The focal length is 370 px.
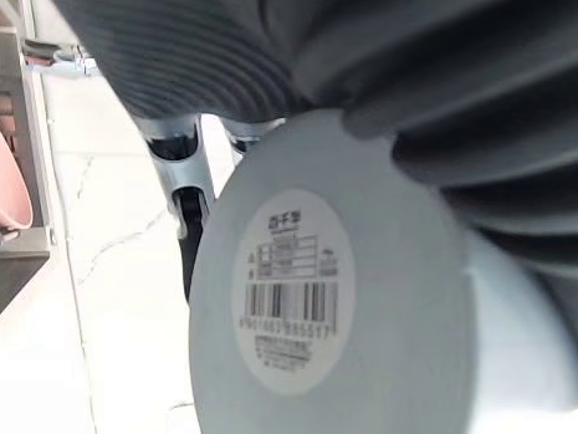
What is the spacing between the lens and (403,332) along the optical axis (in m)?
0.062

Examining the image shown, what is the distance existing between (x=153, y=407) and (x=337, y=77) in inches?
42.30

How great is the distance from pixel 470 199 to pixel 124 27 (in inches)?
2.90

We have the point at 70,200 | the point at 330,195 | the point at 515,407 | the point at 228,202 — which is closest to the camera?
the point at 515,407

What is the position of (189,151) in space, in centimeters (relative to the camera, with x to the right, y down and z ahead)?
(-3.1, -2.1, 12.4)

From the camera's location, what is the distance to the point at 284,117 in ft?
0.319

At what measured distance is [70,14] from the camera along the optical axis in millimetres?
81

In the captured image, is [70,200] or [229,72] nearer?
[229,72]

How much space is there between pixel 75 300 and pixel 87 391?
8.64 inches

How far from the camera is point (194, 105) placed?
10.1 centimetres

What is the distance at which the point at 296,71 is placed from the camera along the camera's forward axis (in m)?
0.070

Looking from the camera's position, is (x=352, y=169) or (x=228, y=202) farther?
(x=228, y=202)

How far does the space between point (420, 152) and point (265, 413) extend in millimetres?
65

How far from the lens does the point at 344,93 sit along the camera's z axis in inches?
2.72

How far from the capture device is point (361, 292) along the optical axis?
0.070 m

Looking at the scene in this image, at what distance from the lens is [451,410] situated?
0.055 meters

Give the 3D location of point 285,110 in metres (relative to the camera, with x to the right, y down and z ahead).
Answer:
(0.000, -0.027, 0.095)

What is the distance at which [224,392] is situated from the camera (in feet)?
0.303

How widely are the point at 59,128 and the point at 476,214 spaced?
0.893 metres

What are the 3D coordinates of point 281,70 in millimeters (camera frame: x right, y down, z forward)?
(-1, -32, 83)

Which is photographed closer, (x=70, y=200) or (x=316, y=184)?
(x=316, y=184)

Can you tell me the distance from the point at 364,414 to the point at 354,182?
44mm

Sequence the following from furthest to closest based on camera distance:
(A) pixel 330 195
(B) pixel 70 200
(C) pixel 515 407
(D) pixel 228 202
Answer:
(B) pixel 70 200
(D) pixel 228 202
(A) pixel 330 195
(C) pixel 515 407
